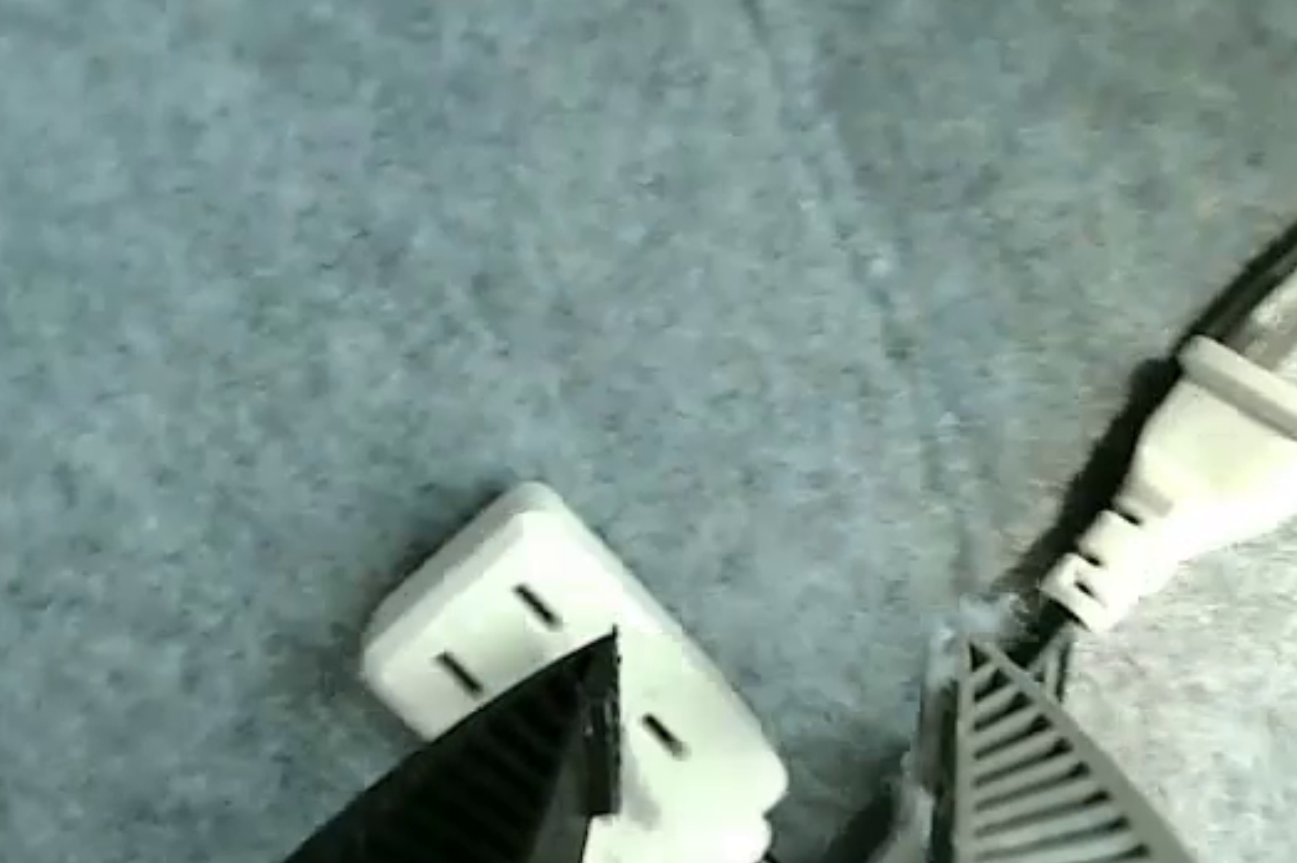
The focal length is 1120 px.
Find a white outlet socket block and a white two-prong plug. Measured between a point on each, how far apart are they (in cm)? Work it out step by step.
White outlet socket block: pixel (524, 586), depth ~ 12.9 cm
White two-prong plug: pixel (1241, 450), depth ~ 14.0 cm
Offset in the image plane ~ 8.9 cm
Depth offset = 14.0 - 12.9 = 1.1 cm
Distance = sqrt(offset in the image plane**2 + depth offset**2) = sqrt(8.9**2 + 1.1**2) = 9.0 cm
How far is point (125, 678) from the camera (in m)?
0.147
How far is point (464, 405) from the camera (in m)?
0.146
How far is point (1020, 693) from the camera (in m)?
0.113
